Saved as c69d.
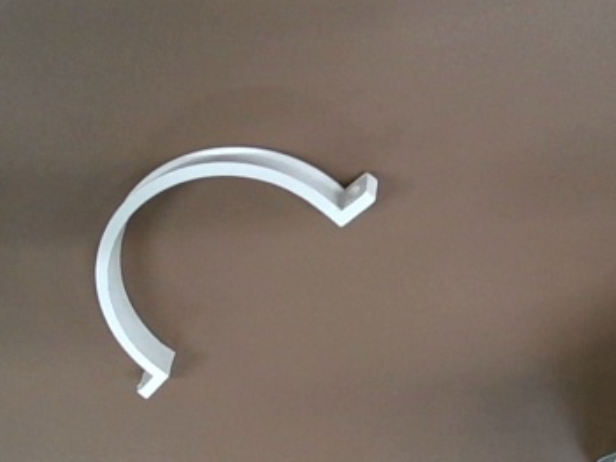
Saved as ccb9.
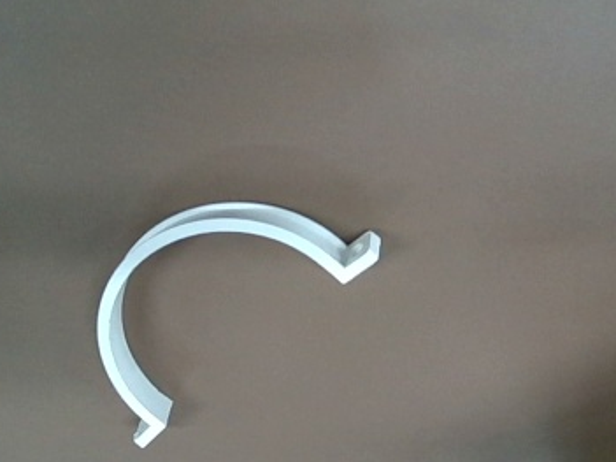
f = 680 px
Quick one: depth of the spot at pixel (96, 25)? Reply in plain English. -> The estimated depth of the spot at pixel (96, 25) from the camera is 13.3in.
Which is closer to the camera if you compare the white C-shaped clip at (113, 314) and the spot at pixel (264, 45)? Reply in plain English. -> Comparing the white C-shaped clip at (113, 314) with the spot at pixel (264, 45), the nearer to the camera is the spot at pixel (264, 45).
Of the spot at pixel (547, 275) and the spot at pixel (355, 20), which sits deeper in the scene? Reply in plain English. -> Of the pair the spot at pixel (547, 275) and the spot at pixel (355, 20), the one farther out is the spot at pixel (547, 275).
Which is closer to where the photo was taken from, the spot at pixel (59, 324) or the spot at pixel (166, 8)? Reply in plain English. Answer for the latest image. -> Of the two, the spot at pixel (59, 324) and the spot at pixel (166, 8), the one nearest the camera is the spot at pixel (166, 8).
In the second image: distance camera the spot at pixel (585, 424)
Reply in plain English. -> Looking through the camera, the spot at pixel (585, 424) is about 16.8in away.
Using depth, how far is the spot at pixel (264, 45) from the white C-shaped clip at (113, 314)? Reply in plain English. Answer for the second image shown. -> As the crow flies, the spot at pixel (264, 45) to the white C-shaped clip at (113, 314) is 6.8in.
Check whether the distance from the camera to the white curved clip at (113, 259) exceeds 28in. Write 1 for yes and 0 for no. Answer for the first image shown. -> 0
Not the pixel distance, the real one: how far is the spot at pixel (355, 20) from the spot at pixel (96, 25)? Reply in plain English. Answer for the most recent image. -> The straight-line distance between the spot at pixel (355, 20) and the spot at pixel (96, 25) is 4.9in.
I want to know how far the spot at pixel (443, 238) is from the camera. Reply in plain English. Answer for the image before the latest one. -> The camera is separated from the spot at pixel (443, 238) by 15.3in.
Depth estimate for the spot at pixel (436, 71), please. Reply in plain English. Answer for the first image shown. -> The photo places the spot at pixel (436, 71) at a depth of 13.6in.
